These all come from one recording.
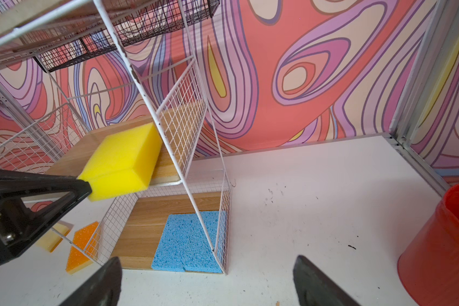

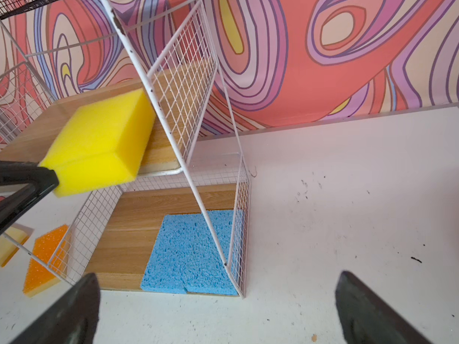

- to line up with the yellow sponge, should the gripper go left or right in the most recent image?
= left
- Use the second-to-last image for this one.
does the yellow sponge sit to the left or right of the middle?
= left
